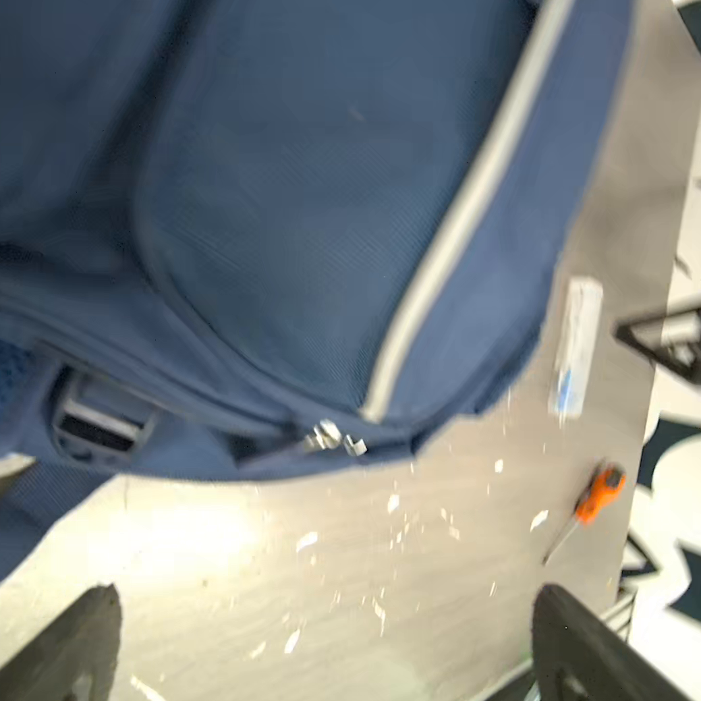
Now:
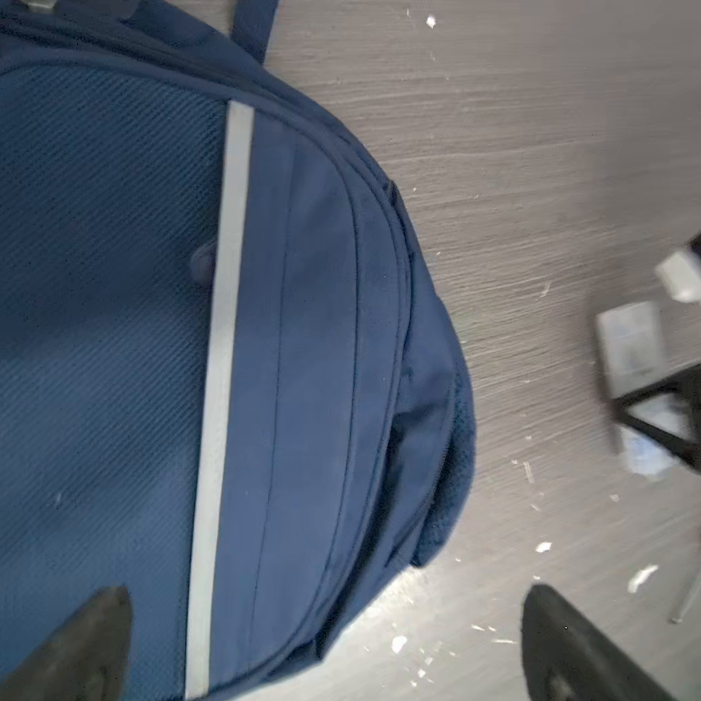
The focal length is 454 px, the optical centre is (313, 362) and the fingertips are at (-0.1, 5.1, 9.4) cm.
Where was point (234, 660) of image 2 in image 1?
[403, 400]
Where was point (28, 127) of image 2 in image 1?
out of view
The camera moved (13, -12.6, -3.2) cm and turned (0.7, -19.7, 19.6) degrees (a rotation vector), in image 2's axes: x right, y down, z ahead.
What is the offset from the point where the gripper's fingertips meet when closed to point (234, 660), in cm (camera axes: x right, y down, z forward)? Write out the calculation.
In image 1: (403, 400)
Lens distortion: small
Without the rotation = (403, 400) rotated by (-0.7, 19.7, -19.6) degrees = (592, 345)
Shift in x = 592 - 234 = 358 px
Pixels from centre = 592 - 313 = 279 px
Depth = (focal length * move right - pixels from centre * move ahead) / shift = (454 * 13 - 279 * (-3.2)) / 358 = (5902 - (-892.8)) / 358 = 6794.8 / 358 = 19.0 cm
Right of the camera ~ -3.3 cm
Down from the camera ~ 11.7 cm
From the fingertips = (right, down, depth) - fingertips = (-3.3, 11.7, 19.0) - (-0.1, 5.1, 9.4) = (-3.2, 6.6, 9.6) cm
Is that point where the fingertips would close? no
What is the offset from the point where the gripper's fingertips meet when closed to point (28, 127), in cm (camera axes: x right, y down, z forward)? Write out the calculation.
In image 1: out of view, so can't triangulate
Depth by eye ~ 16.8 cm
Right of the camera ~ -10.6 cm
Down from the camera ~ -8.2 cm
From the fingertips = (right, down, depth) - fingertips = (-10.6, -8.2, 16.8) - (-0.1, 5.1, 9.4) = (-10.5, -13.3, 7.4) cm
Is that point where the fingertips would close? no
